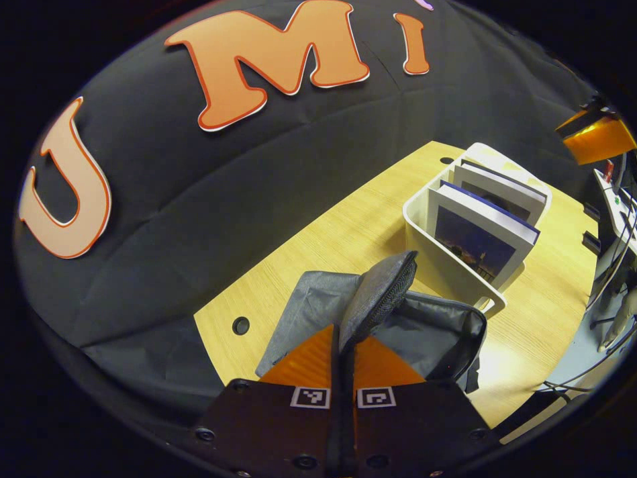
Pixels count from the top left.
the wooden table at pixel (323, 240) observed depth ... 58.6 centimeters
direct distance the wooden table at pixel (323, 240)–the white bookshelf at pixel (445, 266) ... 34.2 centimeters
far object the point at (390, 158) vs the white bookshelf at pixel (445, 266) ... The point at (390, 158)
the point at (401, 249) depth (from camera) ... 48.8 centimeters
the point at (368, 107) depth value ... 43.0 centimeters
Euclidean the point at (401, 249)–the point at (368, 107) ... 41.4 centimeters
depth reading for the point at (323, 293) ... 45.1 centimeters
